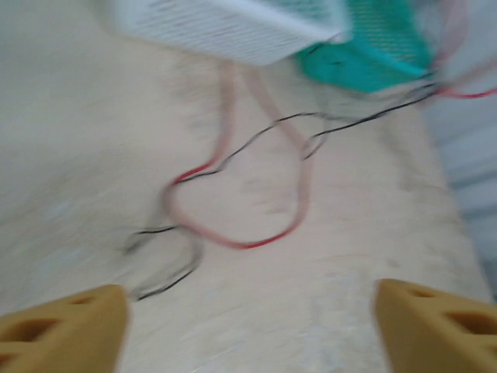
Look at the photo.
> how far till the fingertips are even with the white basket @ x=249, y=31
That'd be 26.1 centimetres.
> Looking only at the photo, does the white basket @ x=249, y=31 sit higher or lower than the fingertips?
The white basket @ x=249, y=31 is higher in the photo.
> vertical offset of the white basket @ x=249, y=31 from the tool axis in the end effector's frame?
It's 7.7 centimetres up.
